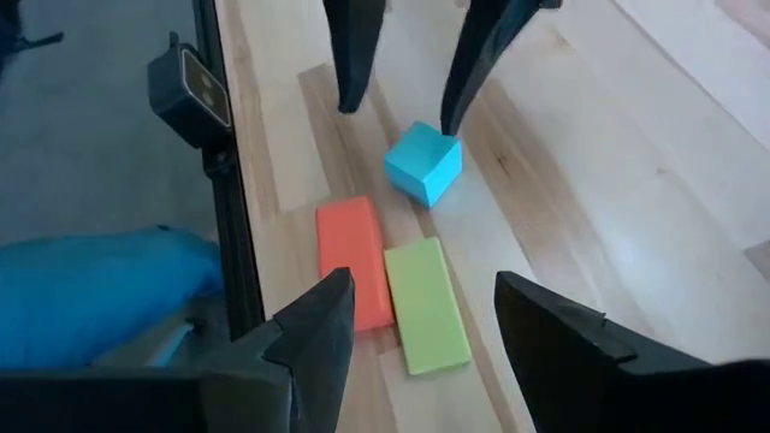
the small cyan block at (424,160) depth along approach from the gripper tips (centimetres) = 10
